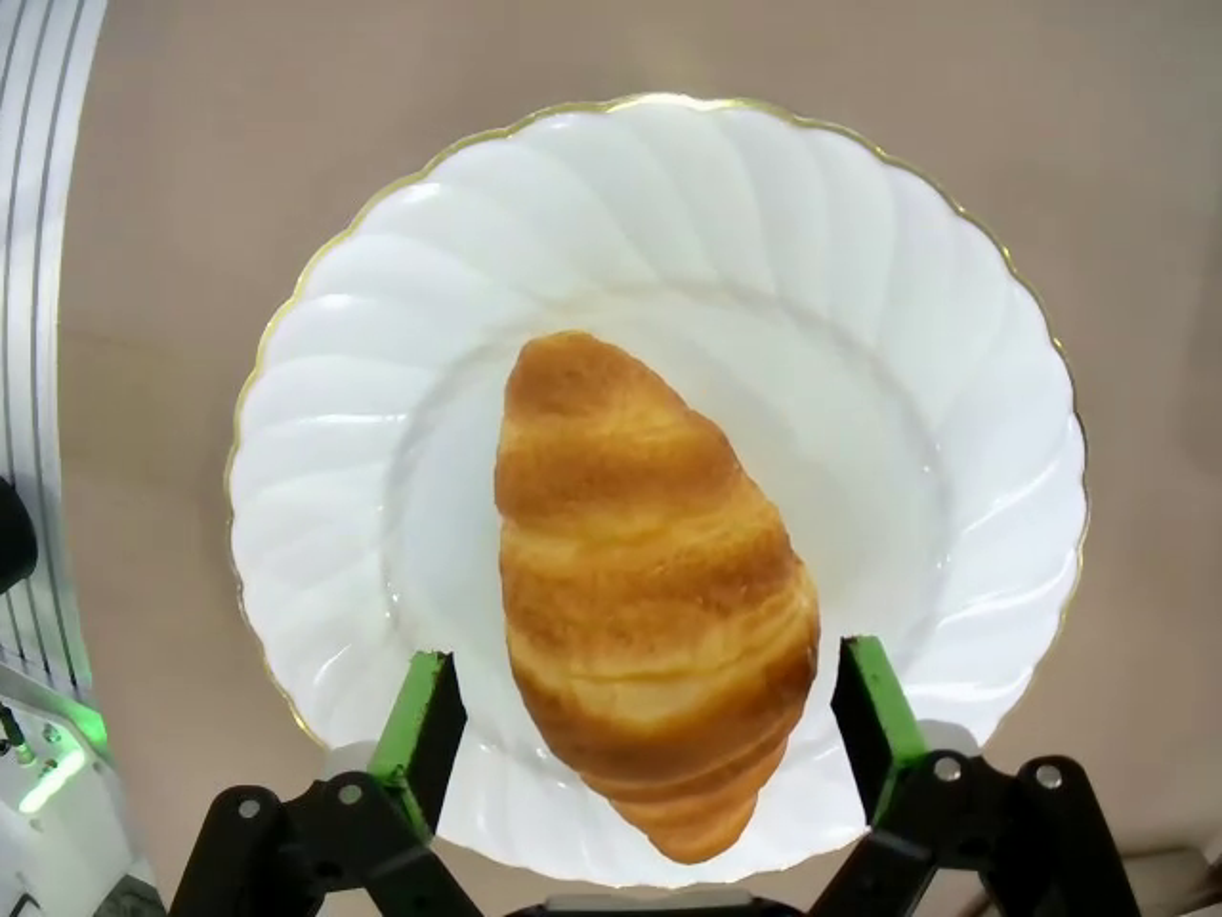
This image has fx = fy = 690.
To reach the horizontal middle of the picture, the white plate at pixel x=816, y=297 must slide left.
the on-screen vertical direction for getting the white plate at pixel x=816, y=297 to the bread is down
